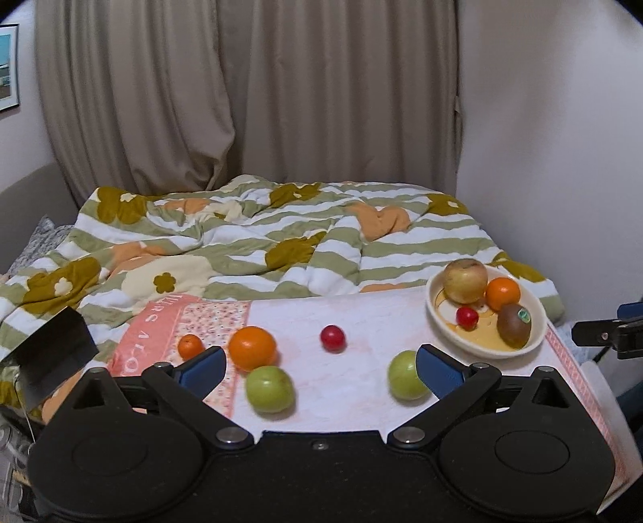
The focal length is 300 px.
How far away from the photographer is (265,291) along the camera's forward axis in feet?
2.501

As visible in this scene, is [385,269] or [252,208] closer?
[385,269]

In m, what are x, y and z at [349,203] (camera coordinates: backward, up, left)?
(-1.109, 0.290, -0.107)

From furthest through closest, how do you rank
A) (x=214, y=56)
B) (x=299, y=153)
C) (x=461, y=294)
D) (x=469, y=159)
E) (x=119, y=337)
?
(x=299, y=153) → (x=469, y=159) → (x=214, y=56) → (x=119, y=337) → (x=461, y=294)

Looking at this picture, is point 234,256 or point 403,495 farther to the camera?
point 234,256

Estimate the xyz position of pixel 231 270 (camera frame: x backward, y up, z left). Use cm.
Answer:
(-82.4, 2.9, 25.3)

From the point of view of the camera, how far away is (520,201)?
0.920 m

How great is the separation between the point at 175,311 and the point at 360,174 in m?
1.287

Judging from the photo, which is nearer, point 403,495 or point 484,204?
point 403,495

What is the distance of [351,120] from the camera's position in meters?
1.295

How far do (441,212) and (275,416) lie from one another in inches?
40.80

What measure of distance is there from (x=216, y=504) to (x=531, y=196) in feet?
3.839

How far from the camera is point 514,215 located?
0.971m

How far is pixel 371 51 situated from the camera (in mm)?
1077

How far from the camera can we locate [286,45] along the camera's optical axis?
105.1 cm

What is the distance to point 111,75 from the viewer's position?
0.894 meters

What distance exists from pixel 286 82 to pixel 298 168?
456 mm

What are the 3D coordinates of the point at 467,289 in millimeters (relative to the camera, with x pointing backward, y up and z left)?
(-398, -12, -211)

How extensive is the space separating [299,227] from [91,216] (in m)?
0.841

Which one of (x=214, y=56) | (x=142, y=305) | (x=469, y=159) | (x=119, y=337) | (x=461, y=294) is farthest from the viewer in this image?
(x=469, y=159)

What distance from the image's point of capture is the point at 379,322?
1.366 feet

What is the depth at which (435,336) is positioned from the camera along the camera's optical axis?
39.0cm

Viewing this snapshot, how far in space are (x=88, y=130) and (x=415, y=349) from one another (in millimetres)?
1701
